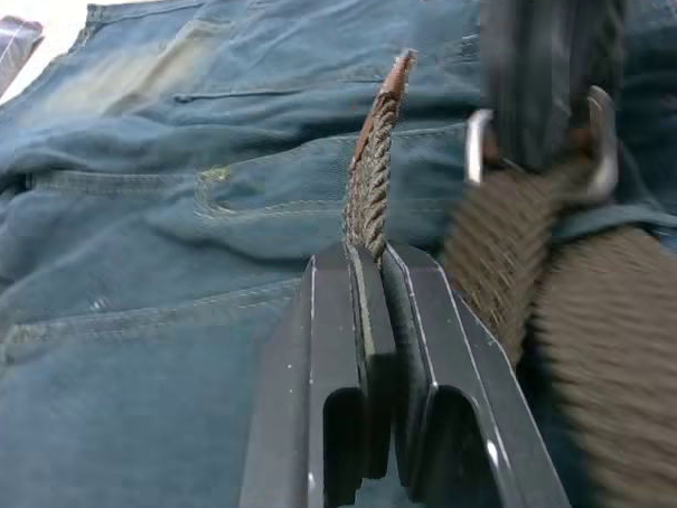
Measured from the camera, the point at column 29, row 118 is 0.368 metres away.
In camera coordinates, the point at column 88, row 294 has a depth of 0.209 metres.
The silver buckle at column 477, row 153 appears at a camera distance of 0.142 metres.
